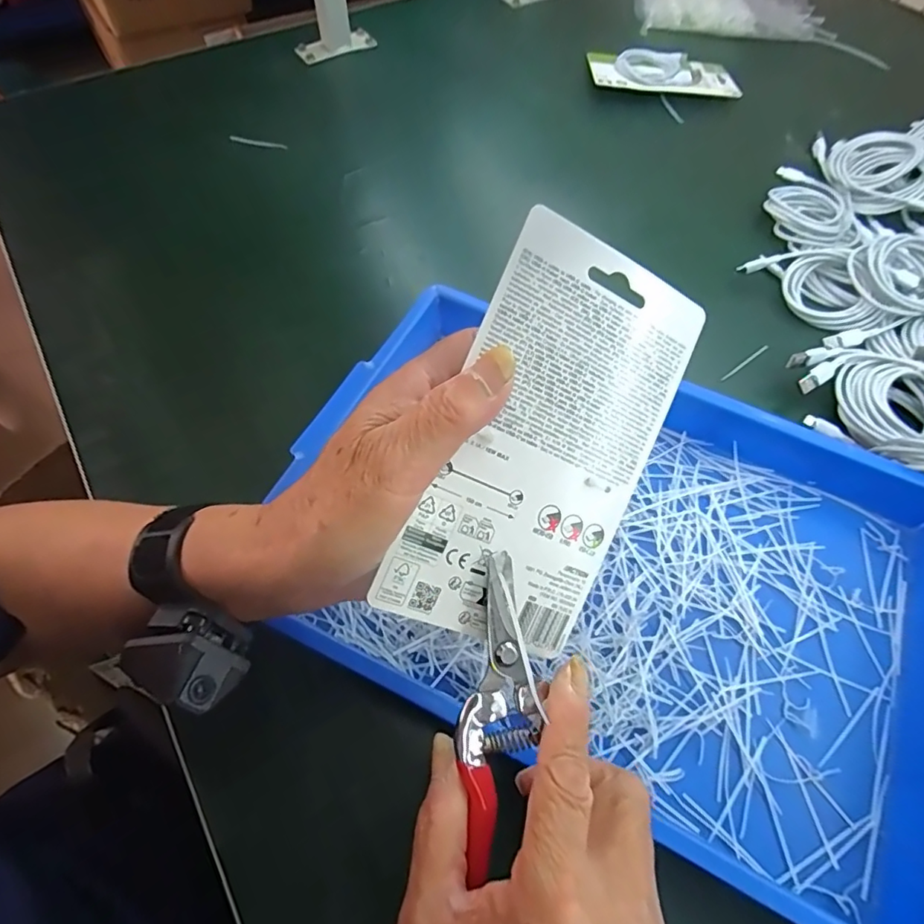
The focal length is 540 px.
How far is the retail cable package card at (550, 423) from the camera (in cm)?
23.6
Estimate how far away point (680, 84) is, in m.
0.652
